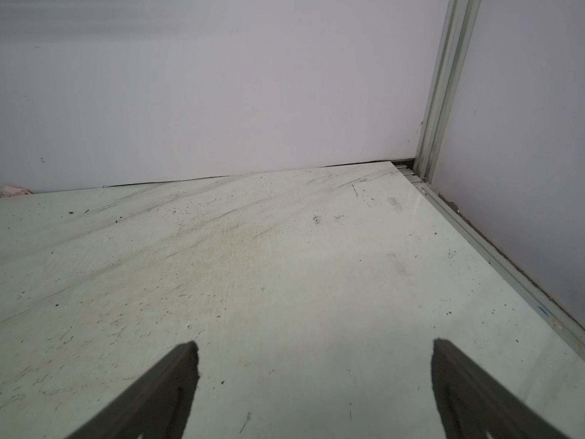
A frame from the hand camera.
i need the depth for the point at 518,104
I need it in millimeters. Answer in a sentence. The camera is separated from the point at 518,104 by 273 millimeters.
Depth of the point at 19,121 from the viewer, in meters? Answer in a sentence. The range from the camera to the point at 19,121 is 0.385 meters.
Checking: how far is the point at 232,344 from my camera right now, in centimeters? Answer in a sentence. The depth of the point at 232,344 is 22.1 centimeters.
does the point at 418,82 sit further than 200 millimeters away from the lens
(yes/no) Yes
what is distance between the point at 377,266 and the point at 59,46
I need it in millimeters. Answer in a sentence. The segment joining the point at 377,266 and the point at 59,46 has a length of 487 millimeters.
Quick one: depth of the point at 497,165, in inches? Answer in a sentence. In this image, the depth of the point at 497,165 is roughly 12.2 inches.
